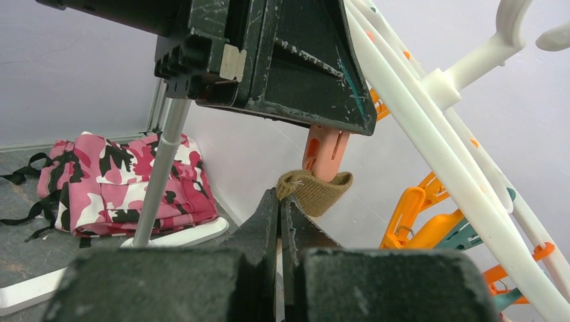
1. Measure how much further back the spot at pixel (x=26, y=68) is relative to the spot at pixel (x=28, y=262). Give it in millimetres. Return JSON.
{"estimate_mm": 141}
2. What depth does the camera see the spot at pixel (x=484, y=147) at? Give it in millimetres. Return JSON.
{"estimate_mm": 396}
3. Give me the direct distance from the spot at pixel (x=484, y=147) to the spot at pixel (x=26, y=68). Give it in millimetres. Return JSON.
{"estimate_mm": 818}
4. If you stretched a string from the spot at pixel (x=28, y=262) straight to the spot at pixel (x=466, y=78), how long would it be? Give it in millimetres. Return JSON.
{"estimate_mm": 582}
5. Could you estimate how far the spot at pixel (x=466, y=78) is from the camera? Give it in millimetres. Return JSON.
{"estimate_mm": 164}
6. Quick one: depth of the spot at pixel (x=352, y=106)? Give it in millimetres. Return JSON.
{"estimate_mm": 135}
